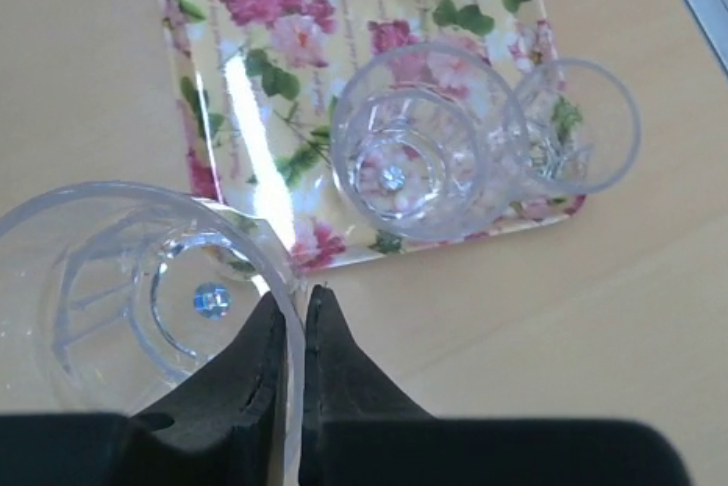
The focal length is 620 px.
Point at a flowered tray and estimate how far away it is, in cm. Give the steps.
Location: (266, 42)
Edges: (172, 63), (544, 20)
Size in the image = sqrt((544 - 172)**2 + (63 - 20)**2) = 374 px
Real size ~ 21.3 cm
Distance = focal length * real size / size in the image = 620 * 21.3 / 374 = 35.3 cm
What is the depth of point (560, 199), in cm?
34.3
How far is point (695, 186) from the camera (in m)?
0.356
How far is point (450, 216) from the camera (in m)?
0.337
